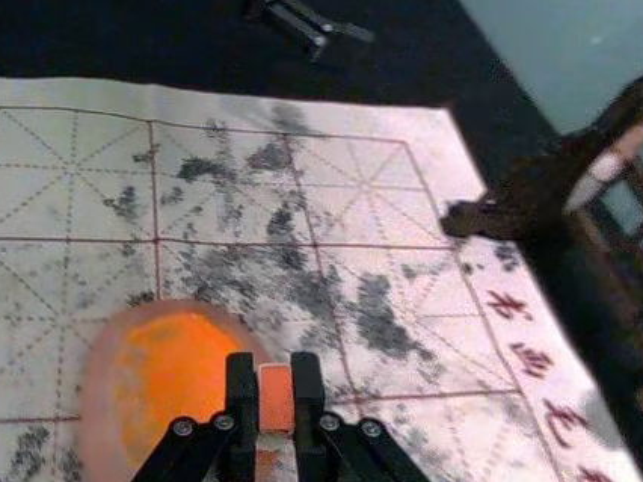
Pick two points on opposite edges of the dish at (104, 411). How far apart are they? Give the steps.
True span ≈ 9.0 cm
Opposite edges: (76, 439), (224, 314)
Span in pixels = √((224 - 76)² + (439 - 314)²) = 194 px
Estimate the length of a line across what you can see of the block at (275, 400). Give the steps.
True span ≈ 1.7 cm
Opposite edges: (274, 363), (277, 432)
Span in pixels = √((277 - 274)² + (432 - 363)²) = 69 px
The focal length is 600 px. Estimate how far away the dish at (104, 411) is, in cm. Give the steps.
Depth = focal length · true span / span in pixels = 600 · 9.0 / 194 = 27.8 cm
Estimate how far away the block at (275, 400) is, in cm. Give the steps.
Depth = focal length · true span / span in pixels = 600 · 1.7 / 69 = 14.8 cm
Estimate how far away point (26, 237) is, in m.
0.327
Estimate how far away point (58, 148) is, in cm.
37.2
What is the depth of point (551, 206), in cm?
37.9
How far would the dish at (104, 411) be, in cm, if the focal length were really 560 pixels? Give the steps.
Depth = focal length · true span / span in pixels = 560 · 9.0 / 194 = 26.0 cm
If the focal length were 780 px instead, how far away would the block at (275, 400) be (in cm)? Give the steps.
Depth = focal length · true span / span in pixels = 780 · 1.7 / 69 = 19.2 cm
